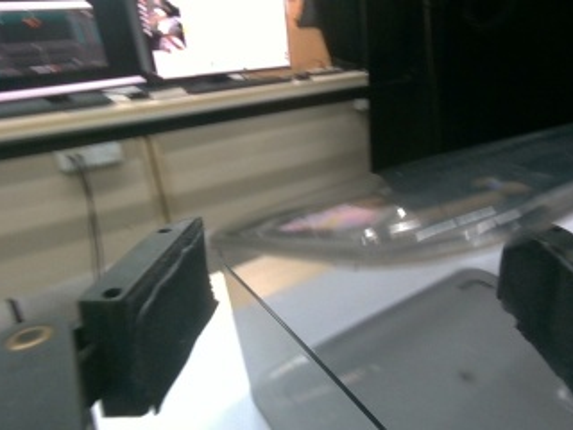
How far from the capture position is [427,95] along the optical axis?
1317 mm

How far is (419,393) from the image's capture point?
22.2cm

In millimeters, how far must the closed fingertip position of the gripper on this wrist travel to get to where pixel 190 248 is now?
45

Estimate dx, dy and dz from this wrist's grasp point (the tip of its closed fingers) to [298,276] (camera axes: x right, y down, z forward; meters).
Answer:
(-0.007, 0.048, 0.238)

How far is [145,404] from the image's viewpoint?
0.07 metres

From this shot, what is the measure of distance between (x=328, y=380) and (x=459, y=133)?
1.47 m

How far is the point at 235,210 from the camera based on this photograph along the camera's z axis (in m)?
1.57

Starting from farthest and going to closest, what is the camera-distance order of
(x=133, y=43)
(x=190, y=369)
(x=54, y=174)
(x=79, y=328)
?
(x=133, y=43) → (x=54, y=174) → (x=190, y=369) → (x=79, y=328)

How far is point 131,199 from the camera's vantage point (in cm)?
132.3

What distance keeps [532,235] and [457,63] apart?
143.7cm

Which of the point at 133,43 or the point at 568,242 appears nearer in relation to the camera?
the point at 568,242

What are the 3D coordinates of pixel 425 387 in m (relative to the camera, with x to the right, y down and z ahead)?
(0.083, 0.103, 0.225)

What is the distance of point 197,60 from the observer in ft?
5.23

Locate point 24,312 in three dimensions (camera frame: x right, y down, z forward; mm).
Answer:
(-993, 371, 1546)

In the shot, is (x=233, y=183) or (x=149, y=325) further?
(x=233, y=183)

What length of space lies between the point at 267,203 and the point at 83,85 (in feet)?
2.62

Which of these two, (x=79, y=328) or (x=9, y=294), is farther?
(x=9, y=294)

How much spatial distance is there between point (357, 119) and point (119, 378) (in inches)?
69.45

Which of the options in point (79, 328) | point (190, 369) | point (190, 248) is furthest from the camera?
point (190, 369)

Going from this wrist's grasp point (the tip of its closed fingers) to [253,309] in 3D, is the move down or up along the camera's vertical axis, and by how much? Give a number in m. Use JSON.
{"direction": "down", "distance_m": 0.033}

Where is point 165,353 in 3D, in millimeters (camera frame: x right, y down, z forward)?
(-24, 27, 78)

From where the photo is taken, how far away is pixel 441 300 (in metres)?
0.30

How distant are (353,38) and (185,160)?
0.99 m

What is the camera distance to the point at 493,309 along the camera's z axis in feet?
0.92

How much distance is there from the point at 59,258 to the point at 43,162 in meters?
0.30

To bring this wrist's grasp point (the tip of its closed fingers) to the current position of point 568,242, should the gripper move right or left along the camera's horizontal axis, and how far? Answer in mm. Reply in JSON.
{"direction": "right", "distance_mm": 39}

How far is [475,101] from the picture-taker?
1338mm
